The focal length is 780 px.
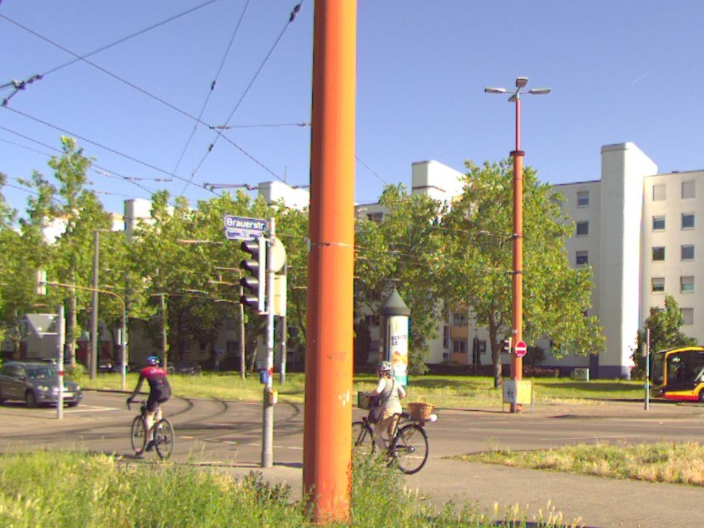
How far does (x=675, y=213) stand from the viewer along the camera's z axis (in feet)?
228

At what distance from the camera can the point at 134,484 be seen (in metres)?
6.86

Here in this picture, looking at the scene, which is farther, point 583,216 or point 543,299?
point 583,216

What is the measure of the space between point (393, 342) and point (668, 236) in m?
40.7

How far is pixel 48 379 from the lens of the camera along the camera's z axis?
3080 cm

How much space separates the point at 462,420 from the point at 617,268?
5043cm

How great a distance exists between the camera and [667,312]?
2239 inches

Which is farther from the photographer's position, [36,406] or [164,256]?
[164,256]

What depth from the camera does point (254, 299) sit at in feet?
41.1

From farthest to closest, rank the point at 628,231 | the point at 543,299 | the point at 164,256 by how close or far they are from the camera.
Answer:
1. the point at 628,231
2. the point at 164,256
3. the point at 543,299

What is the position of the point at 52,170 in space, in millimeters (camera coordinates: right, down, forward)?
(-16746, -4895, 47956)

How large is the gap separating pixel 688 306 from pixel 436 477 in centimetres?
6462

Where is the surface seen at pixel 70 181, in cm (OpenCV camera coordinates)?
(-1558, -428, 4719)

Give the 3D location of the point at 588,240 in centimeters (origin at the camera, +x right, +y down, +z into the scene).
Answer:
(2278, -222, 7395)

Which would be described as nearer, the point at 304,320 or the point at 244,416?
the point at 304,320

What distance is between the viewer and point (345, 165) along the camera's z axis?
7.44 m

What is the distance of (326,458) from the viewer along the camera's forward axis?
703cm

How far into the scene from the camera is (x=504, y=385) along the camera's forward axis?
3043cm

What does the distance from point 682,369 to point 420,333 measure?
3092 cm

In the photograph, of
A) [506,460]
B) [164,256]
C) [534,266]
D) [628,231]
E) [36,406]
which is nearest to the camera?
[506,460]

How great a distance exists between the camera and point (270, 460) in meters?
12.4

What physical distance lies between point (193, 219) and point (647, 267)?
40.6 metres

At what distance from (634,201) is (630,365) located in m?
15.2
